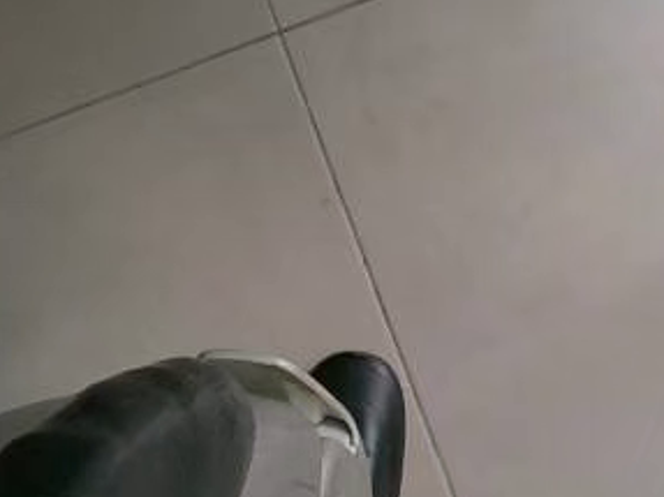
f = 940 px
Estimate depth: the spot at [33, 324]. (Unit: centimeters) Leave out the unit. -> 65.3
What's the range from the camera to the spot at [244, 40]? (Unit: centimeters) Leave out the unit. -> 63.8
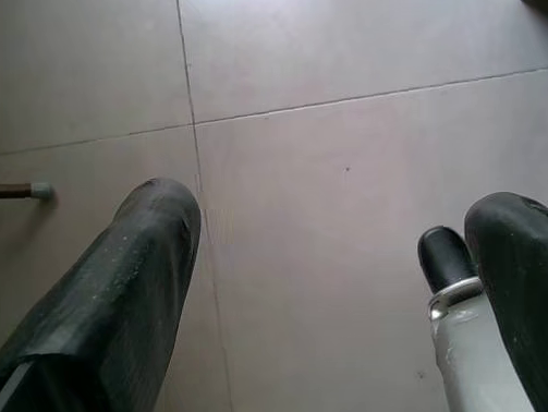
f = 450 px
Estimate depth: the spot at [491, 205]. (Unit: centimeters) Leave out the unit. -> 9.1
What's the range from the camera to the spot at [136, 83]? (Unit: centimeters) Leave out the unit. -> 71.3
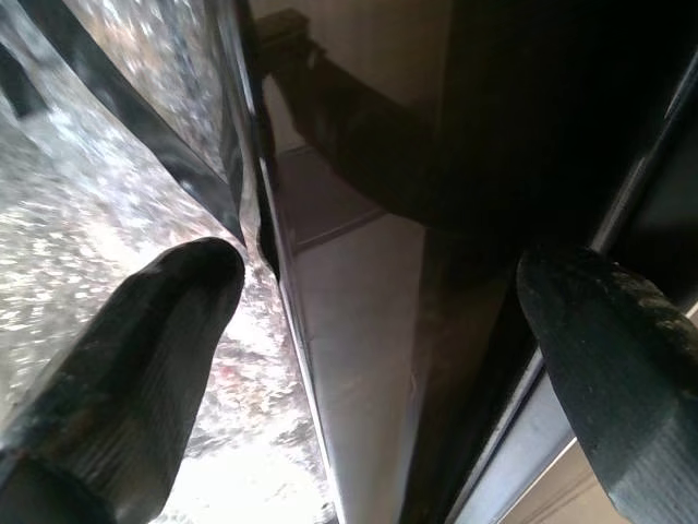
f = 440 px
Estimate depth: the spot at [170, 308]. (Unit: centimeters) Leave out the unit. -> 6.7
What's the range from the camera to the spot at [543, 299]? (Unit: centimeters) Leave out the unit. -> 8.5
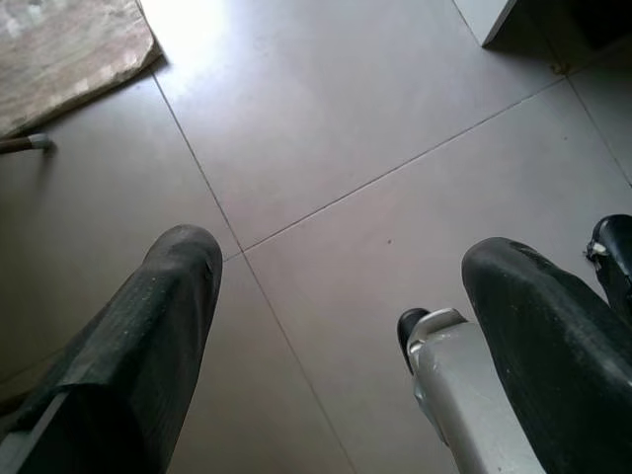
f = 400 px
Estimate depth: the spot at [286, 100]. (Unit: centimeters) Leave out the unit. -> 67.9
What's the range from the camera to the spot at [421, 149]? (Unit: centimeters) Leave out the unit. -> 65.5
